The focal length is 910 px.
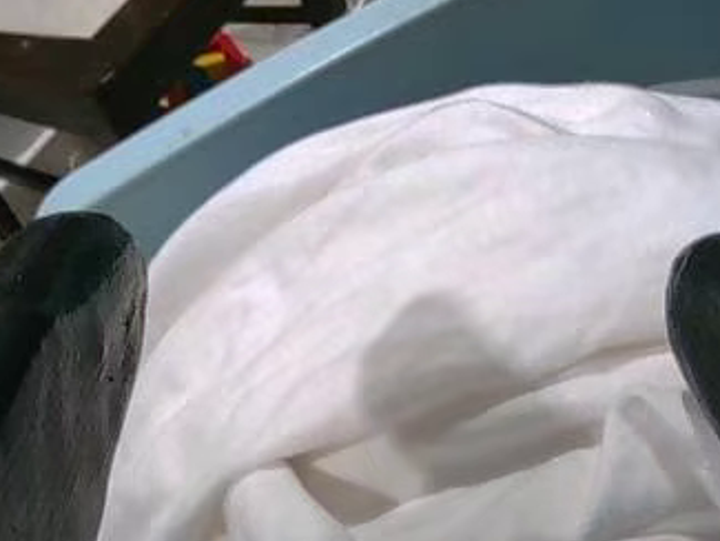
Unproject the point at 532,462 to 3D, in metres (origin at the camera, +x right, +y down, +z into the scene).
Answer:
(0.026, 0.028, 0.135)

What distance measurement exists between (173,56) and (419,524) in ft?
2.51

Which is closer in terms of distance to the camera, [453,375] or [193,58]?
[453,375]

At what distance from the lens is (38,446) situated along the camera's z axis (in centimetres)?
7.2

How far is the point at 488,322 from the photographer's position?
0.15m

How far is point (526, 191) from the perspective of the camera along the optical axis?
0.17 metres

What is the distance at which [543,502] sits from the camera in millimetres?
125

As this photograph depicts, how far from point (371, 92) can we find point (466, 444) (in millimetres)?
262

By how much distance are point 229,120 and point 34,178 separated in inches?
29.85

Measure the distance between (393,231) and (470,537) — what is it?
0.07 m

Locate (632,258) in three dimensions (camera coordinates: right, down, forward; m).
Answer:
(0.045, -0.002, 0.148)

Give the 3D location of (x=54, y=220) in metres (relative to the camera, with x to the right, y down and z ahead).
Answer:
(-0.033, -0.005, 0.098)

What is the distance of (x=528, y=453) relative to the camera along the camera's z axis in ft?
0.44

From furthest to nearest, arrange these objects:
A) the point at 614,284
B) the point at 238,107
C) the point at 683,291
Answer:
the point at 238,107 → the point at 614,284 → the point at 683,291

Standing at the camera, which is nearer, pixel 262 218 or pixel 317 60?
pixel 262 218

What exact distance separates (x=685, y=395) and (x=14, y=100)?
83.4cm

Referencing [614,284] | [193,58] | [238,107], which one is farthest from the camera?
[193,58]

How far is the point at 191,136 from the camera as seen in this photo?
36.1 cm

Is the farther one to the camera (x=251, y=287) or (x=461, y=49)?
(x=461, y=49)

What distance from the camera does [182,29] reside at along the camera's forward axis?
84.1 cm

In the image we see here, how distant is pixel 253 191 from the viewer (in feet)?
0.81

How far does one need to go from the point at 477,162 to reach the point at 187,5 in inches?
28.15

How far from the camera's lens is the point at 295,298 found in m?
0.19
